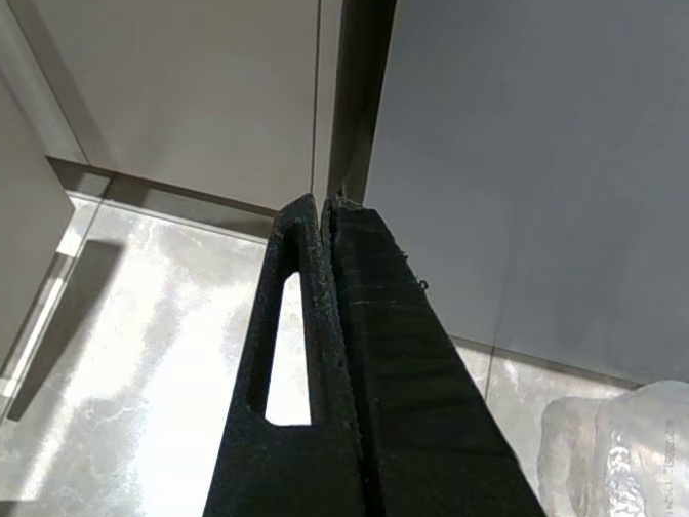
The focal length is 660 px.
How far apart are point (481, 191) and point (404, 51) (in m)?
0.15

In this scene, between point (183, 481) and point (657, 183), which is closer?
point (657, 183)

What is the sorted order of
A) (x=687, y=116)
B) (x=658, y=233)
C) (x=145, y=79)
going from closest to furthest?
(x=687, y=116)
(x=658, y=233)
(x=145, y=79)

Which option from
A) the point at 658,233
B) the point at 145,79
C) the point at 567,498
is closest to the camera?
the point at 658,233

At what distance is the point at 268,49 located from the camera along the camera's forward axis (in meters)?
0.57

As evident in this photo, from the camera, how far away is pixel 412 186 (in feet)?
1.82

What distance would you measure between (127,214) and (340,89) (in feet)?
1.42

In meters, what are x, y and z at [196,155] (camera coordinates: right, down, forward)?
(-0.172, -0.119, 0.748)

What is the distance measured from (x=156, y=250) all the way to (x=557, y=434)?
0.55 meters

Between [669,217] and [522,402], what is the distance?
402 millimetres

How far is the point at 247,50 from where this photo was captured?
572 mm

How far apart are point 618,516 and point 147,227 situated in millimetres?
659

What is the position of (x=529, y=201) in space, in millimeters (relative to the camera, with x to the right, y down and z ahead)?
(140, -45, 527)

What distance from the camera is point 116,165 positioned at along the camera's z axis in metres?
0.81

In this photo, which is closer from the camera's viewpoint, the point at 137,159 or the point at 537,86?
the point at 537,86

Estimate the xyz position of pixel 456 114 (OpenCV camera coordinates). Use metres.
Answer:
(0.075, -0.100, 0.465)

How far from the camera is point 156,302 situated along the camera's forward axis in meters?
0.86

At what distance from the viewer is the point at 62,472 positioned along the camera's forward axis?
0.78 meters

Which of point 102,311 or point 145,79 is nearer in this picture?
point 145,79

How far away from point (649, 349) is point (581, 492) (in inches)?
7.23

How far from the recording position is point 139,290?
86.2 cm

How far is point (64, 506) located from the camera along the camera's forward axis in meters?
0.77

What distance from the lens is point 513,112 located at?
1.470ft
